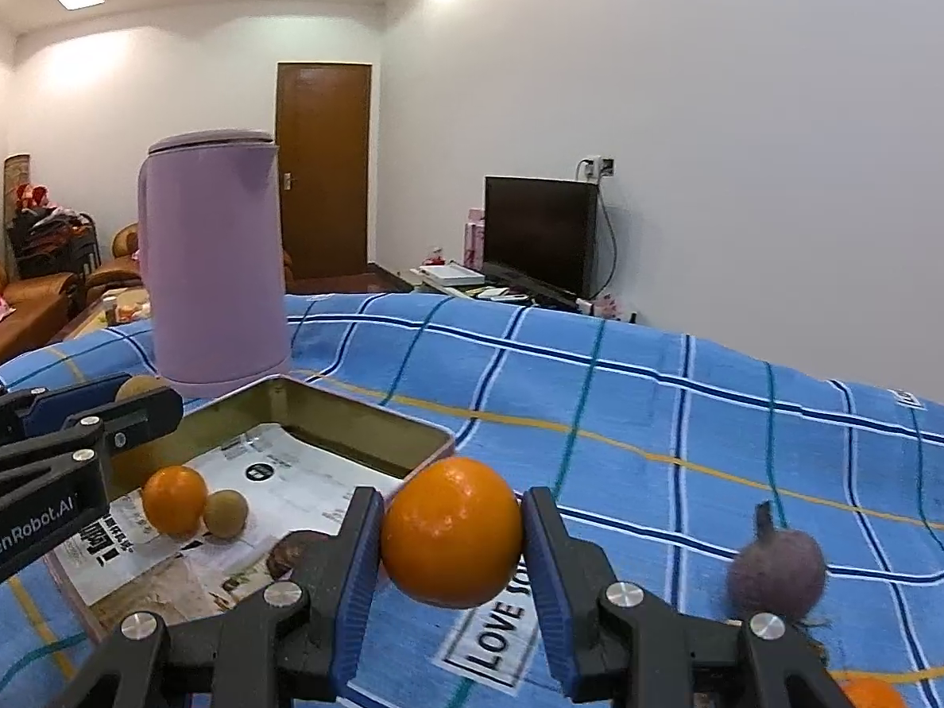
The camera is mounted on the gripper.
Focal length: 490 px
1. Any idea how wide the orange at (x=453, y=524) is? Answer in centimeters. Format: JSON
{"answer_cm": 3.2}
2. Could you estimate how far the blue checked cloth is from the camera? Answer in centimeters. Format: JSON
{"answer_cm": 34.0}
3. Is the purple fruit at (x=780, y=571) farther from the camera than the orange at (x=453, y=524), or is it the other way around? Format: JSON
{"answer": "purple fruit"}
